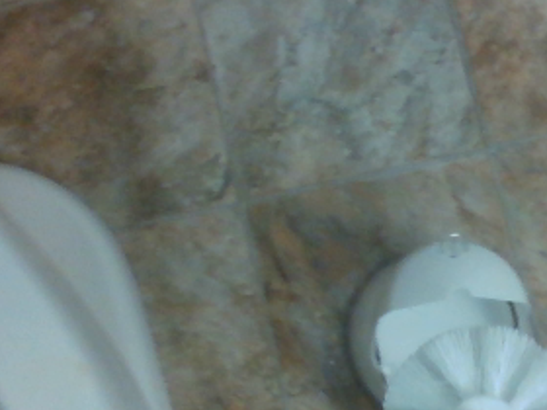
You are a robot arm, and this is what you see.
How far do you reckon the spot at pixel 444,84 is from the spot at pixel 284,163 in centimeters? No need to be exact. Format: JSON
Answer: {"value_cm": 14}
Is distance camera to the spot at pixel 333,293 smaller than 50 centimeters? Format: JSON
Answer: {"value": false}
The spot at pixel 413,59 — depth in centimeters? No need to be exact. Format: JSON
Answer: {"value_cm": 94}
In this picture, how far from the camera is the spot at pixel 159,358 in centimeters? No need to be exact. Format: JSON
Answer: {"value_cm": 91}
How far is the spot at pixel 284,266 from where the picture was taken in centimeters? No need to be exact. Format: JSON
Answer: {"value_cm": 91}
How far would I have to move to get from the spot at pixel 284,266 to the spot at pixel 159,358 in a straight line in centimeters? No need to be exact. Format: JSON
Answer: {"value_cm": 12}
